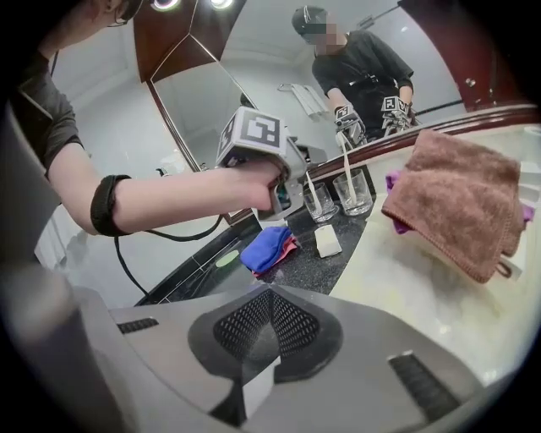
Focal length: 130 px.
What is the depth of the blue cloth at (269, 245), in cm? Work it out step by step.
Actual span ≈ 14.9 cm
Edge pixels: (249, 268), (287, 227)
Apparent span = √((287 - 249)² + (268 - 227)²) = 56 px
Distance = focal length × actual span / apparent span = 130 × 14.9 / 56 = 34.6 cm
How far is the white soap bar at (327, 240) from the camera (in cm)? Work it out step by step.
Actual span ≈ 3.8 cm
Edge pixels: (317, 245), (336, 237)
Apparent span = √((336 - 317)² + (245 - 237)²) = 21 px
Distance = focal length × actual span / apparent span = 130 × 3.8 / 21 = 23.5 cm
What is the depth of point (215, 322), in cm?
5.4
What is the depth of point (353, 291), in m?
0.144
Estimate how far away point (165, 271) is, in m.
0.448
